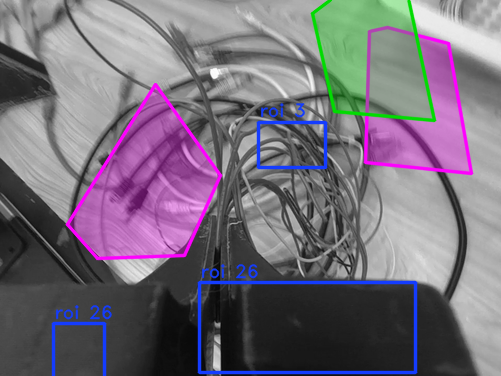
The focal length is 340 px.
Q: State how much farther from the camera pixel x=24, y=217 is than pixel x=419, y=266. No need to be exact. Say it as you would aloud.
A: nine centimetres
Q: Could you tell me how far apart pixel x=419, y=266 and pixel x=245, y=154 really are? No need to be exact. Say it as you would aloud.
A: nineteen centimetres
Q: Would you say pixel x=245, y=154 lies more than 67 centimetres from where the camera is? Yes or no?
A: no
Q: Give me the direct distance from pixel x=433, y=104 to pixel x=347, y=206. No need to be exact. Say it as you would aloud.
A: fourteen centimetres
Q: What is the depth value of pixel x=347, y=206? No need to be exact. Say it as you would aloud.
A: thirty-three centimetres
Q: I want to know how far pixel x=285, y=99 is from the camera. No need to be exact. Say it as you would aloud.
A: thirty-seven centimetres
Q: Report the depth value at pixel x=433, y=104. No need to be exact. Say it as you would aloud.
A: thirty-six centimetres
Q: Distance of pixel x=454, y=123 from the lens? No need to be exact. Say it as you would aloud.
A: thirty-five centimetres
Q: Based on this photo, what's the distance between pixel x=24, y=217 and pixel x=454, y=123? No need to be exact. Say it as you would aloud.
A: fifty-one centimetres
